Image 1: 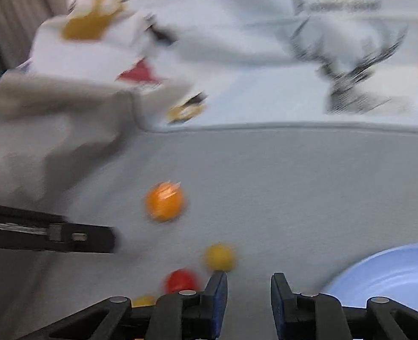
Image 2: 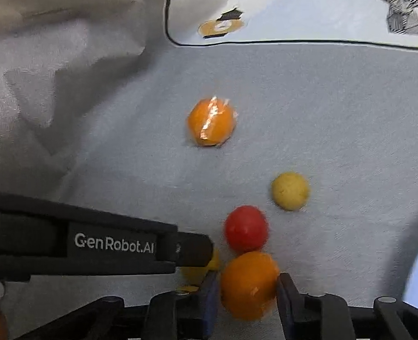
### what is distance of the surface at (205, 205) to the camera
9.6 inches

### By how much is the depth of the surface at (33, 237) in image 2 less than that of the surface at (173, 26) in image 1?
16.1 inches

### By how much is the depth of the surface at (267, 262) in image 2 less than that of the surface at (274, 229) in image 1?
6.2 inches

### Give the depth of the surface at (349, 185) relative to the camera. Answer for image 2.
8.6 inches

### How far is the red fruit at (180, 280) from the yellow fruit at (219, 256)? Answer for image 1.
1.6 inches

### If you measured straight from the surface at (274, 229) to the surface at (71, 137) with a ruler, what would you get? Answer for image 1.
9.7 inches

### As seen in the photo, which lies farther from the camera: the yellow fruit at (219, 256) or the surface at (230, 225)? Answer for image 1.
The surface at (230, 225)

